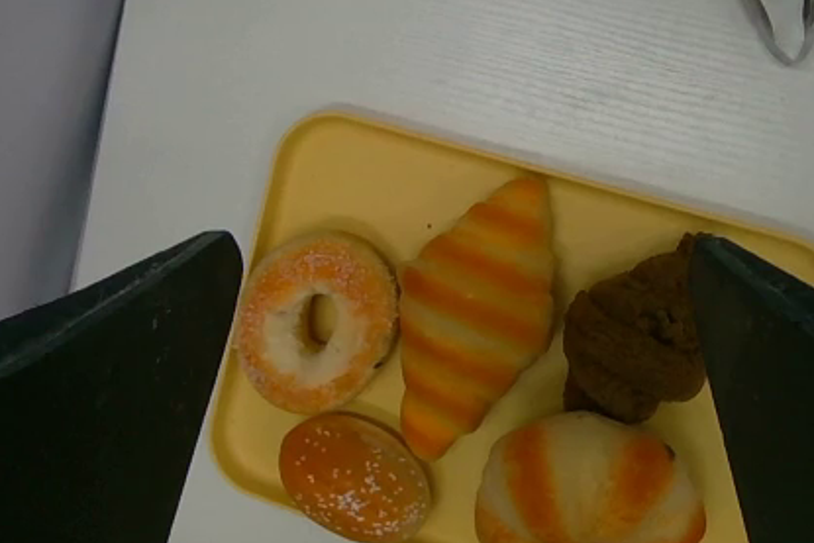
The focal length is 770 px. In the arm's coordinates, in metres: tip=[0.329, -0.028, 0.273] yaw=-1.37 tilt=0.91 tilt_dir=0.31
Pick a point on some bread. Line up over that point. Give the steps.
Bread: pixel (636, 336)
Going straight down, the gripper lands at: (549, 205)
Gap right in the picture ≈ 0.042 m
Gap up in the picture ≈ -0.060 m
Picture right, in the arm's axes = (cos(yaw), sin(yaw)) = (cos(-1.37), sin(-1.37)) = (0.199, -0.980)
Picture up, in the arm's axes = (-sin(yaw), cos(yaw)) = (0.980, 0.199)
Move = gap right · picture right + gap up · picture up = 0.042 · (0.199, -0.980) + (-0.060) · (0.980, 0.199) = (-0.050, -0.053) m
Target = tip + move = (0.329, -0.028) + (-0.050, -0.053) = (0.279, -0.081) m
Distance to move = √((-0.050)² + (-0.053)²) = 0.073 m
Lined up to begin with (within 0.02 m)? 0.073 ≥ 0.02, so no
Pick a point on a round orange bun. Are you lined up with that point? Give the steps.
Round orange bun: pixel (357, 475)
Going straight down, the gripper lands at: (549, 205)
Gap right in the picture ≈ -0.095 m
Gap up in the picture ≈ -0.135 m
Picture right, in the arm's axes = (cos(yaw), sin(yaw)) = (cos(-1.37), sin(-1.37)) = (0.199, -0.980)
Picture up, in the arm's axes = (-sin(yaw), cos(yaw)) = (0.980, 0.199)
Move = gap right · picture right + gap up · picture up = -0.095 · (0.199, -0.980) + (-0.135) · (0.980, 0.199) = (-0.151, 0.066) m
Target = tip + move = (0.329, -0.028) + (-0.151, 0.066) = (0.178, 0.038) m
Distance to move = √((-0.151)² + 0.066²) = 0.165 m
Lined up (within 0.02 m)? 0.165 ≥ 0.02, so no
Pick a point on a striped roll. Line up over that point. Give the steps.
Striped roll: pixel (589, 494)
Going straight down, the gripper lands at: (549, 205)
Gap right in the picture ≈ 0.020 m
Gap up in the picture ≈ -0.126 m
Picture right, in the arm's axes = (cos(yaw), sin(yaw)) = (cos(-1.37), sin(-1.37)) = (0.199, -0.980)
Picture up, in the arm's axes = (-sin(yaw), cos(yaw)) = (0.980, 0.199)
Move = gap right · picture right + gap up · picture up = 0.020 · (0.199, -0.980) + (-0.126) · (0.980, 0.199) = (-0.119, -0.045) m
Target = tip + move = (0.329, -0.028) + (-0.119, -0.045) = (0.210, -0.073) m
Distance to move = √((-0.119)² + (-0.045)²) = 0.127 m
Lined up to begin with (within 0.02 m)? 0.127 ≥ 0.02, so no
